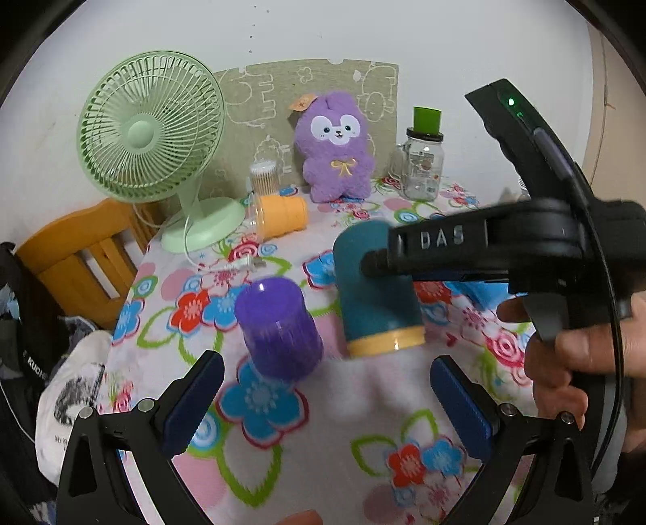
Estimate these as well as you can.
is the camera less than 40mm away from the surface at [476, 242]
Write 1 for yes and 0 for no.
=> 0
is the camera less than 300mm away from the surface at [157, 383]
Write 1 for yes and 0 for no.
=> 1
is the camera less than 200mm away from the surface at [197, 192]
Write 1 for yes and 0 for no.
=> 0
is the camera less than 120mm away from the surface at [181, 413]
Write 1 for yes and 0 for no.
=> 1
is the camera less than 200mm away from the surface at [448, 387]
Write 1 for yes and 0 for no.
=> 1
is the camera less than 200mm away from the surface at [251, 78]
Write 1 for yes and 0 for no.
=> 0
